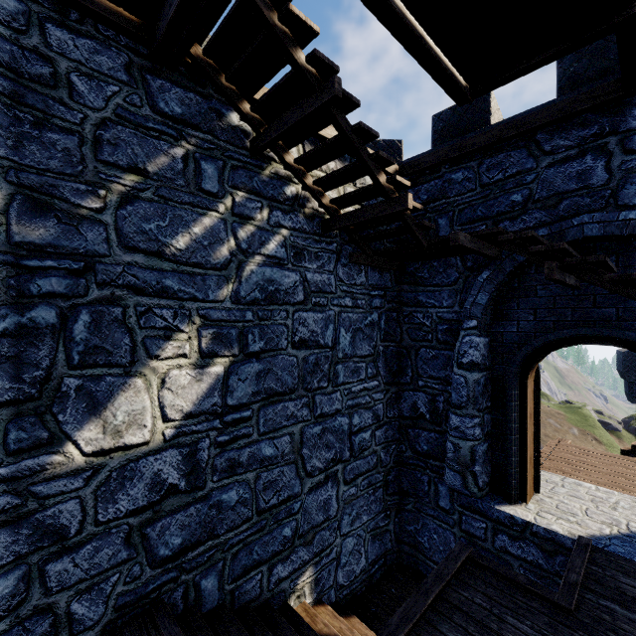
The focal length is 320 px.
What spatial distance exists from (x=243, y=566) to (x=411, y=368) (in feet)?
13.6

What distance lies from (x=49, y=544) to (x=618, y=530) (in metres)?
6.98

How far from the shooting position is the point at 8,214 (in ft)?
8.40

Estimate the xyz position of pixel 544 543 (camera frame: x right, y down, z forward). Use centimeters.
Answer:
(331, 330, 466)

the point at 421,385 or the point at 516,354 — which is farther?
the point at 421,385

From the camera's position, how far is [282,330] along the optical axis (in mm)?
4473

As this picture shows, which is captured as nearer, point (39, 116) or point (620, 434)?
point (39, 116)

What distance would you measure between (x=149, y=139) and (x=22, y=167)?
114 cm

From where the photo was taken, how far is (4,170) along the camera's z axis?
99.9 inches

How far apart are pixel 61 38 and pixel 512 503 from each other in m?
8.10

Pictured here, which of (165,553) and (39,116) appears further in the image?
(165,553)

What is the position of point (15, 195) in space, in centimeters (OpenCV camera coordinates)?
(-247, -100, 260)

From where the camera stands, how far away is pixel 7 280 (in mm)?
2555

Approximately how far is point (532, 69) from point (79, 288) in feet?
17.4

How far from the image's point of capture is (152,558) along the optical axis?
3.32 metres

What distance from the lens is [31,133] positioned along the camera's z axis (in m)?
2.67

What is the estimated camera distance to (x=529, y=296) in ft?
16.9

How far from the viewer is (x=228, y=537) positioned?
390cm

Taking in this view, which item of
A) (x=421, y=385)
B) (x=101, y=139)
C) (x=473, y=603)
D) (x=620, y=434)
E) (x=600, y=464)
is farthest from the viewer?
(x=620, y=434)

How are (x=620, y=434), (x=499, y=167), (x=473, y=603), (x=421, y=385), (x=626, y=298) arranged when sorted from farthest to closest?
1. (x=620, y=434)
2. (x=421, y=385)
3. (x=499, y=167)
4. (x=626, y=298)
5. (x=473, y=603)

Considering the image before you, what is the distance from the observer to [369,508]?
19.1 feet

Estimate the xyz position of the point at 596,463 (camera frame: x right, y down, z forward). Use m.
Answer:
(5.82, 3.04, 6.64)

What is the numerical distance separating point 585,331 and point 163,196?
18.9ft
